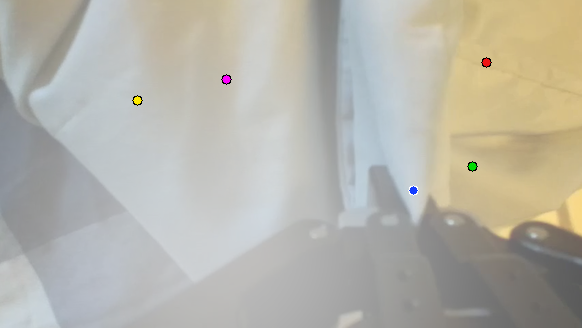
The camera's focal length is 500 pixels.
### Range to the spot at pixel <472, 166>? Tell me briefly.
20.3 centimeters, roughly.

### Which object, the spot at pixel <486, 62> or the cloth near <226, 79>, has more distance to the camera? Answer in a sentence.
The spot at pixel <486, 62> is the more distant one.

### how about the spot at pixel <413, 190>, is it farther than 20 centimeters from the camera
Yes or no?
no

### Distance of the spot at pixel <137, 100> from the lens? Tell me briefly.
Depth: 15.3 centimeters.

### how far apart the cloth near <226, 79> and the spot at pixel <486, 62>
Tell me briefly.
Roughly 10.5 centimeters in a straight line.

